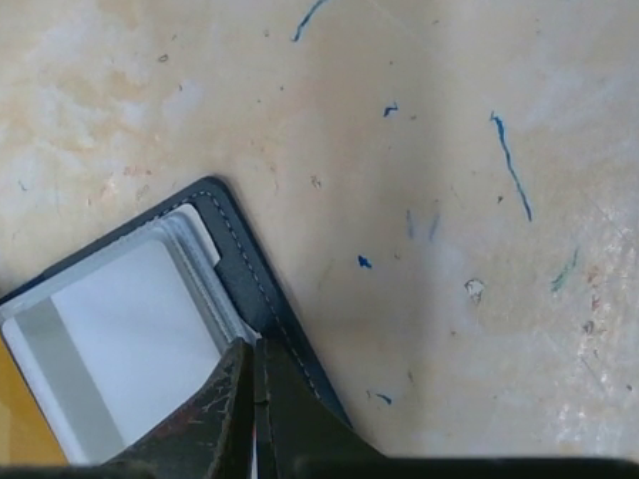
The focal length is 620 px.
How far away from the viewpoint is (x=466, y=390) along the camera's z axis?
14.8 cm

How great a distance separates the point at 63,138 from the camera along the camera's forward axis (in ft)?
0.522

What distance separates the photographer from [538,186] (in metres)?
0.138

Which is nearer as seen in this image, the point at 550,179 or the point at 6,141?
the point at 550,179

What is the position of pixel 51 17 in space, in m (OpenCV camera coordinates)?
(-0.069, -0.057, 0.155)

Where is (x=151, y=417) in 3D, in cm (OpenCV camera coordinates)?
(-4.5, 4.7, 15.9)

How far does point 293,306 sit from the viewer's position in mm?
153

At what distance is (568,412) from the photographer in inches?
5.65

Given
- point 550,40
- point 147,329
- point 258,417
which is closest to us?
point 258,417

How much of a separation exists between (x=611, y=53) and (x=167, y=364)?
0.124m

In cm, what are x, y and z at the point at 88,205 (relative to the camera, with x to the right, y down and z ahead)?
(-6.2, -0.9, 16.0)

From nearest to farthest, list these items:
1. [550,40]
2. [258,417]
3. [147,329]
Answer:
1. [258,417]
2. [550,40]
3. [147,329]

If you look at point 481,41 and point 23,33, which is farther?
point 23,33

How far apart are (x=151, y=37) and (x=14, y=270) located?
7.6cm

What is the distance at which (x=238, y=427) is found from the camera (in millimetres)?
92

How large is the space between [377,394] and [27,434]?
9.6 cm

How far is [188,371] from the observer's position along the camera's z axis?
0.156m

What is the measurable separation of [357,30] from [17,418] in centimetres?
13.3

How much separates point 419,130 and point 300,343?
0.191 feet

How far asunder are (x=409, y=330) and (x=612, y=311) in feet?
0.145

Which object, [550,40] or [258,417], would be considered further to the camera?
[550,40]

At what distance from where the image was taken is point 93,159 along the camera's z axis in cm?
15.8

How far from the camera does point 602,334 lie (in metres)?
0.140
